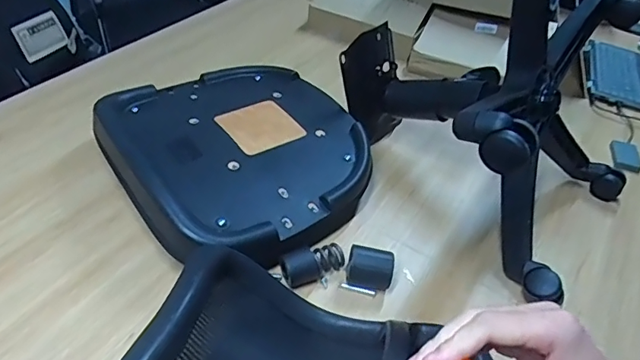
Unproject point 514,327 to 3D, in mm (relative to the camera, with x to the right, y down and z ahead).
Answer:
(116, 88, 295)

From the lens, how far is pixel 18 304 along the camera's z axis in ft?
2.226

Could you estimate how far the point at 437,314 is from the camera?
0.720 meters

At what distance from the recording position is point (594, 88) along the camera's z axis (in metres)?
1.236

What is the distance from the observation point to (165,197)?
2.286 ft

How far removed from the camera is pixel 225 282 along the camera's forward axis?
0.641m

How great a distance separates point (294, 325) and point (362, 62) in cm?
50.3

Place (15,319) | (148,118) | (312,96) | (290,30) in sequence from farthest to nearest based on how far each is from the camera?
(290,30) > (312,96) > (148,118) > (15,319)

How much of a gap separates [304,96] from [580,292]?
0.592 metres

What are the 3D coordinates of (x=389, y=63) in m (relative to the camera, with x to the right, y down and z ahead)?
(0.132, -0.222, 0.938)

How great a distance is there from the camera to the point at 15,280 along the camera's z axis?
0.709 metres

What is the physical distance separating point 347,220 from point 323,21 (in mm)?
719

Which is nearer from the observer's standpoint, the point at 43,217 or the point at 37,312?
the point at 37,312

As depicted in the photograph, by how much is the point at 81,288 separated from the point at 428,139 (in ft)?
2.206

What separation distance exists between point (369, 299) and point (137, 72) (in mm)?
912

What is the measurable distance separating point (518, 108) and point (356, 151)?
27.0 cm

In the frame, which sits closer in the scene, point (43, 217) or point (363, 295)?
point (363, 295)

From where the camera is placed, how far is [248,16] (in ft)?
4.697

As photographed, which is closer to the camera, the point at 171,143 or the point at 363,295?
the point at 363,295

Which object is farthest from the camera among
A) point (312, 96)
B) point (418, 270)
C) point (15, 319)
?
point (312, 96)

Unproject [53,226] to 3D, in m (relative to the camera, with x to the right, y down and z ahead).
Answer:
(-0.427, 0.075, 0.789)

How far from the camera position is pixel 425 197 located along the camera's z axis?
2.974 feet

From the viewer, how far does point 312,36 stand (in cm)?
137.0
